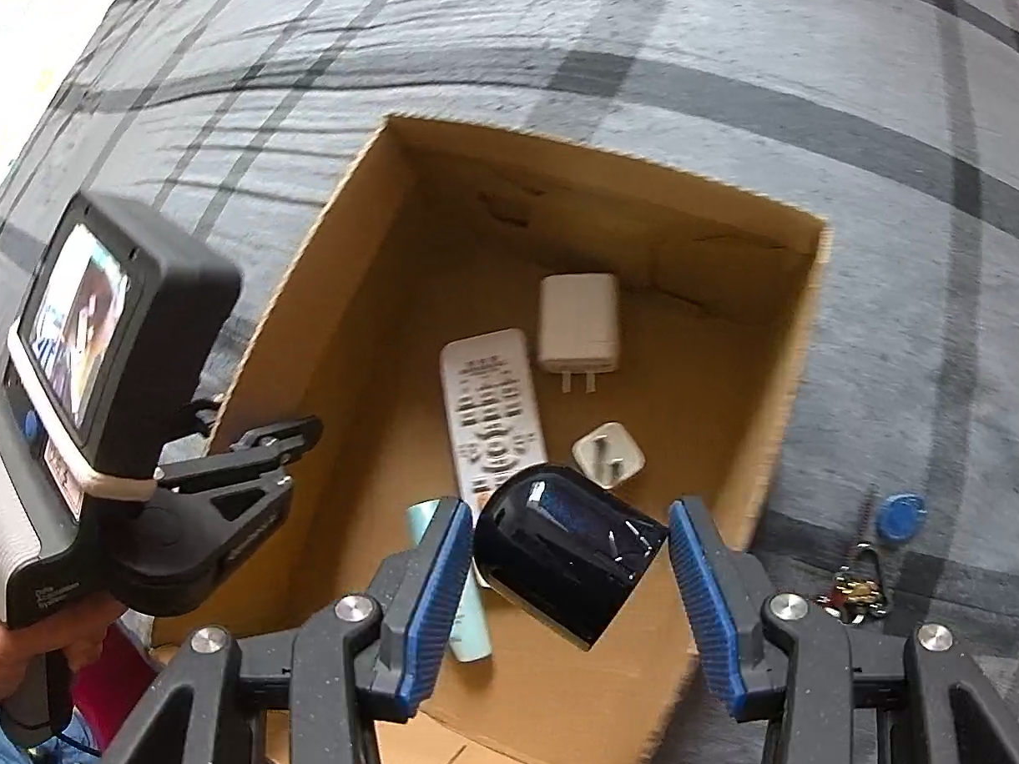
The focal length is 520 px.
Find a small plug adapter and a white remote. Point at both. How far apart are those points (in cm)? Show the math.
Small plug adapter: at (608, 456), depth ≈ 24.9 cm
White remote: at (489, 414), depth ≈ 26.6 cm
Offset across the image ≈ 6.4 cm
Depth offset = 26.6 - 24.9 = 1.7 cm
Straight-line distance = √(offset across the image² + depth offset²) = √(6.4² + 1.7²) = 6.6 cm
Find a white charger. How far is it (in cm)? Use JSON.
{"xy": [578, 324], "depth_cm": 27.3}
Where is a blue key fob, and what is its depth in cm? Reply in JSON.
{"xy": [898, 516], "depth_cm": 24.0}
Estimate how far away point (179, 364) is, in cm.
10.4
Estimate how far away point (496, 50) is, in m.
0.381
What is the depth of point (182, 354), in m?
0.103
